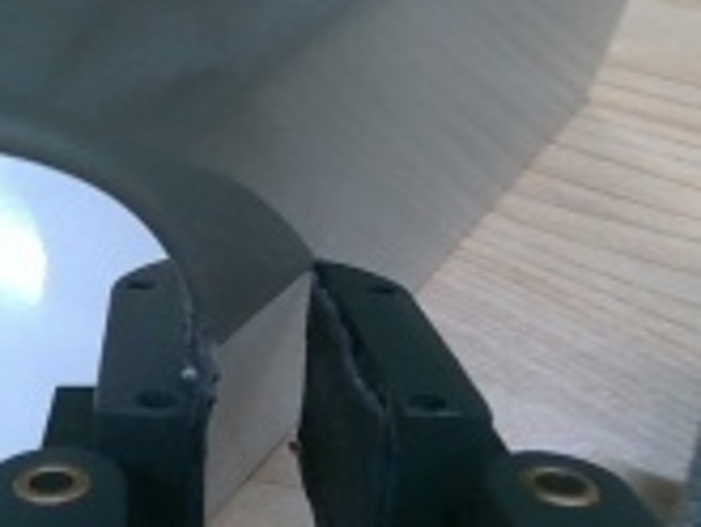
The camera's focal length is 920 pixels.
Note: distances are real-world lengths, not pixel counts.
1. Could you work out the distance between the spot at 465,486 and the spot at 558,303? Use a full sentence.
The Euclidean distance from the spot at 465,486 to the spot at 558,303 measures 8.9 cm.
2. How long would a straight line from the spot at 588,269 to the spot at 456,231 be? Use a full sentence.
In the real scene, the spot at 588,269 and the spot at 456,231 are separated by 2.4 cm, point to point.
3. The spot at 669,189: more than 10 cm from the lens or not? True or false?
True
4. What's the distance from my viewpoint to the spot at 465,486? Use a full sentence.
The range from the camera to the spot at 465,486 is 8.0 cm.
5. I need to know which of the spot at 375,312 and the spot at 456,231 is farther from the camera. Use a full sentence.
Out of the spot at 375,312 and the spot at 456,231, the one further from the camera is the spot at 456,231.
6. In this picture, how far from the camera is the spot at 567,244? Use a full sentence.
In camera coordinates, the spot at 567,244 has a depth of 17.1 cm.
